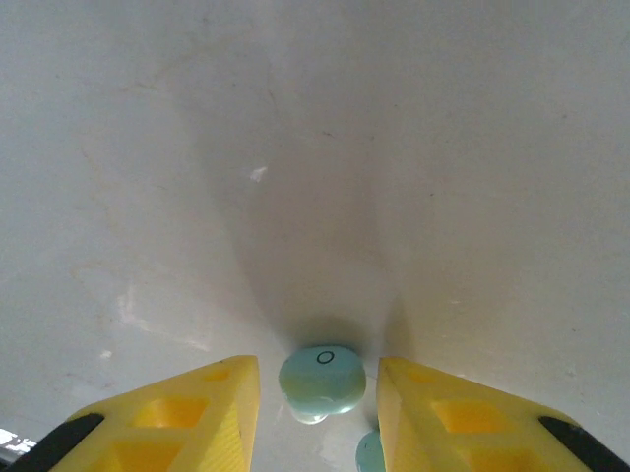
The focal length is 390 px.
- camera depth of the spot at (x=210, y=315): 4.0 inches.
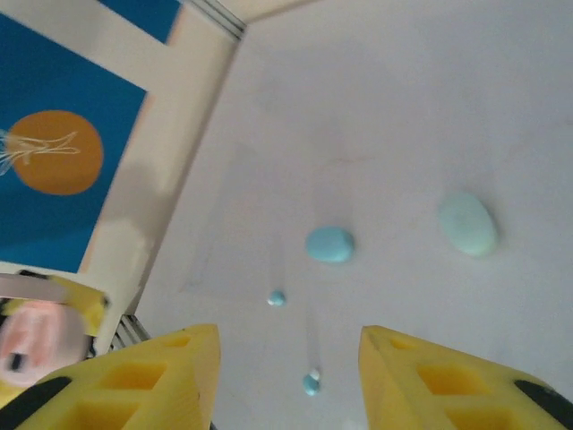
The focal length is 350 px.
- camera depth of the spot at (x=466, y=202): 12.4 inches.
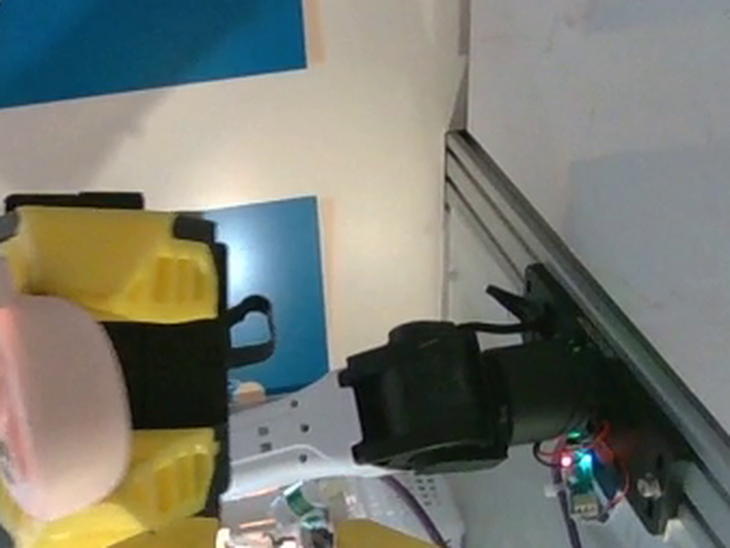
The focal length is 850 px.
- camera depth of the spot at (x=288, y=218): 31.6 inches.
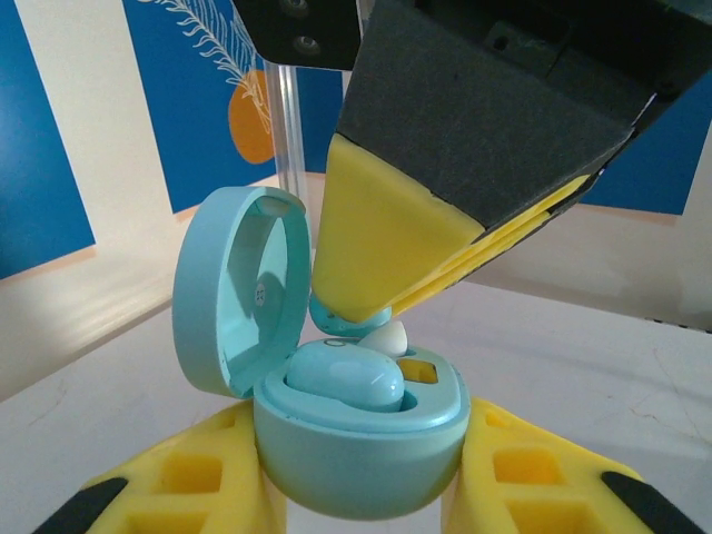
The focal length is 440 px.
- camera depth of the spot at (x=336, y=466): 2.5 inches.
